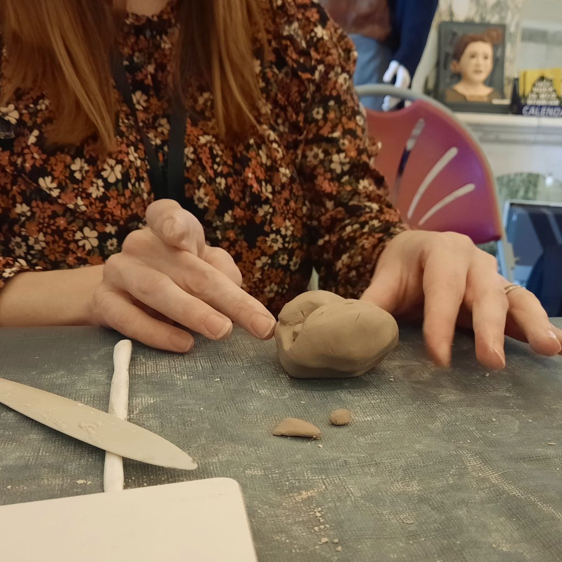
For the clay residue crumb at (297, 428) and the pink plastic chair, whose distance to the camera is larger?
pink plastic chair
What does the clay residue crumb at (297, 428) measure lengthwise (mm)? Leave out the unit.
28
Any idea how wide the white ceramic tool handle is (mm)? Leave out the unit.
12
